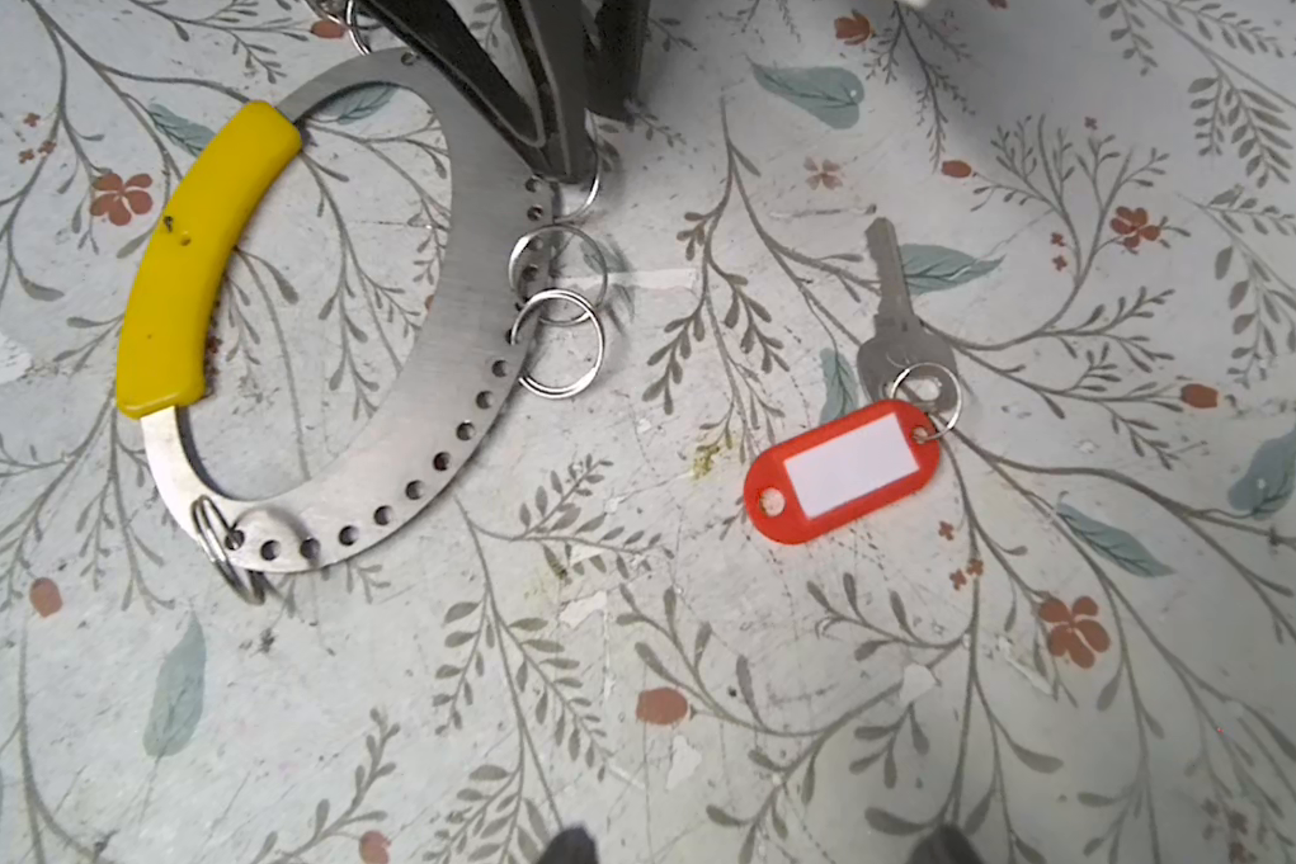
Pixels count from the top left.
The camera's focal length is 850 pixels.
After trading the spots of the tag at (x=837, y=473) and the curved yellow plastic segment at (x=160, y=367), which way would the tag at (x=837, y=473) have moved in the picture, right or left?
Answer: left
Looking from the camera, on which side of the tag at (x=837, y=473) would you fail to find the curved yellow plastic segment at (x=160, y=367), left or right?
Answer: right
